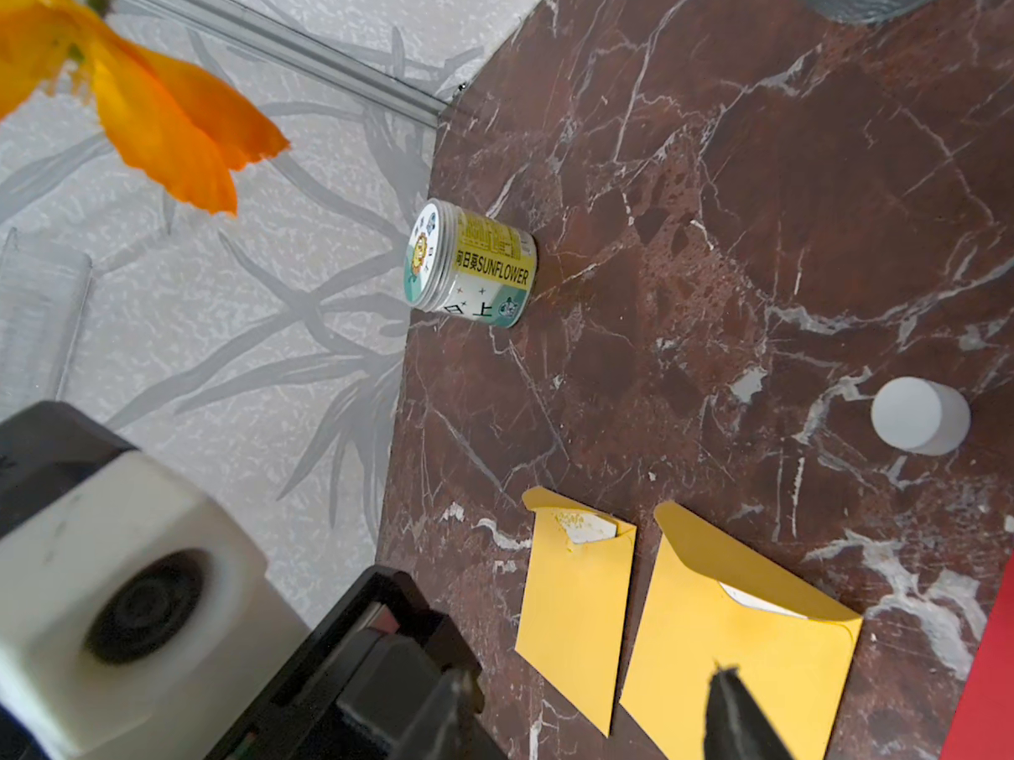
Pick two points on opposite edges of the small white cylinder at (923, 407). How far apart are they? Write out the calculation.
Real size ≈ 2.3 cm
Edge pixels: (911, 452), (930, 382)
Size in the image = √((930 − 911)² + (452 − 382)²) = 73 px
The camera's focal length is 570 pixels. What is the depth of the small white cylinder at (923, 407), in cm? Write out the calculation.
Distance from the camera = focal length × real size ÷ size in the image = 570 × 2.3 ÷ 73 = 18.0 cm
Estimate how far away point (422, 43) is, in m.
0.696
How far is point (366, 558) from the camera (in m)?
0.737
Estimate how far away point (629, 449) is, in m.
0.344
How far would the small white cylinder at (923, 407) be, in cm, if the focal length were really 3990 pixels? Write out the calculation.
Distance from the camera = focal length × real size ÷ size in the image = 3990 × 2.3 ÷ 73 = 125.7 cm
